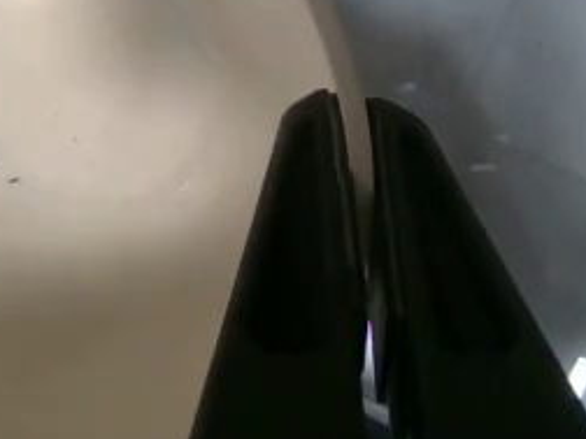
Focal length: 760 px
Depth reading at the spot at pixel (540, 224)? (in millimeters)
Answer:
629
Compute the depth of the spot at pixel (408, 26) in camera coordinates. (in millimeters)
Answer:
598
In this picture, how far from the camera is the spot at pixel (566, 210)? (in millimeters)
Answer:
620
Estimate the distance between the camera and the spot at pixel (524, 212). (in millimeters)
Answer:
629
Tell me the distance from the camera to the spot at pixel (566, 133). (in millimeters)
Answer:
600
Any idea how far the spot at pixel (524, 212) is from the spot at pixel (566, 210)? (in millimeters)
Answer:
33
